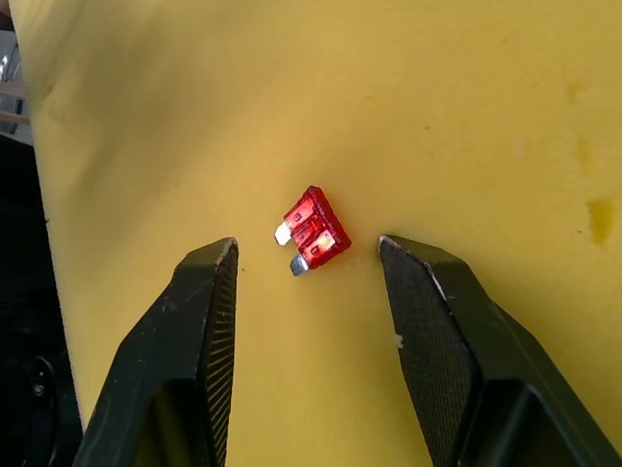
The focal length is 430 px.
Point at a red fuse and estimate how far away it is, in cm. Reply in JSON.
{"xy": [319, 235], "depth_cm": 10.7}
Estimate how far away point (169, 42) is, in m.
0.18
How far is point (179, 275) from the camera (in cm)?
7.6
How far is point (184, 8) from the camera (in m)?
0.18
